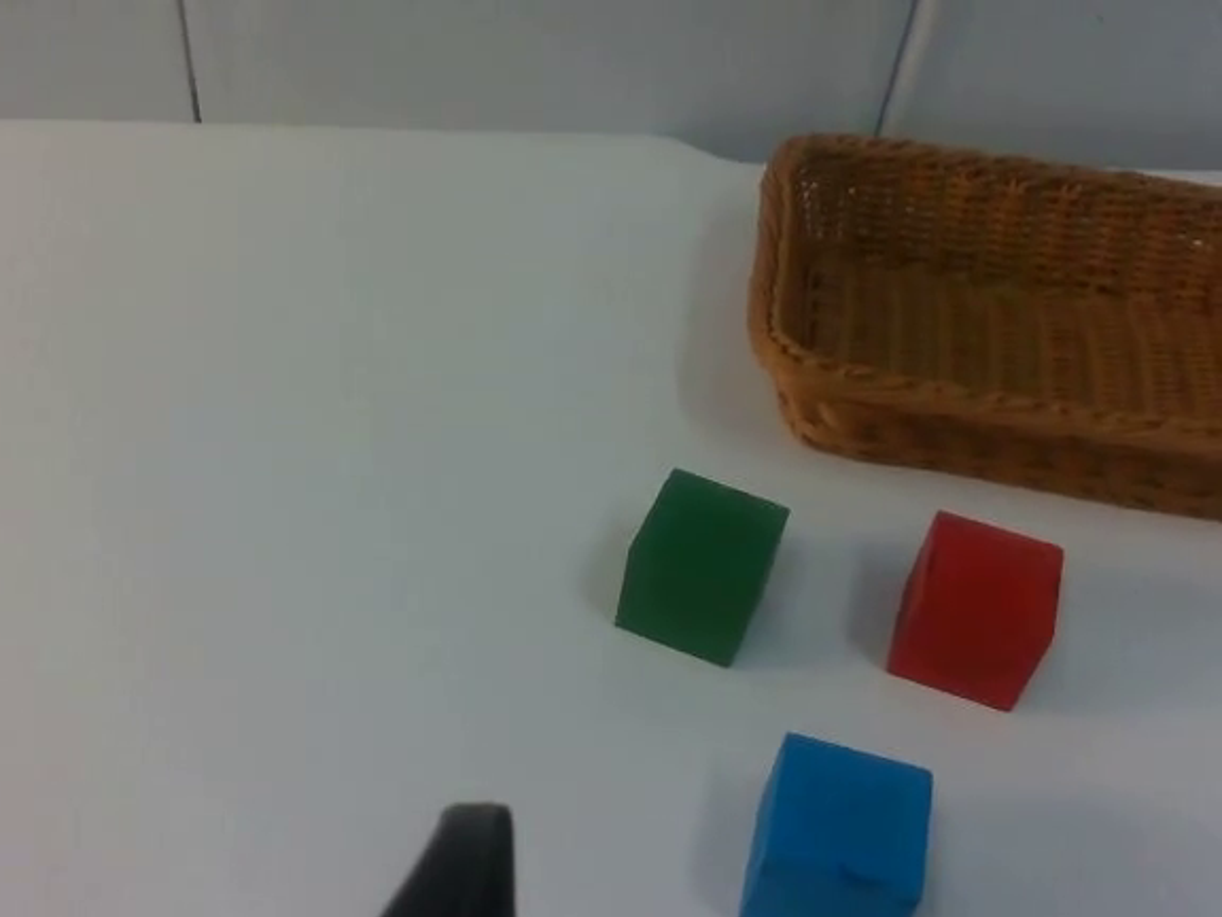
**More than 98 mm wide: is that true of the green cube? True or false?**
false

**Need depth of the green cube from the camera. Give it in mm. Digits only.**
483

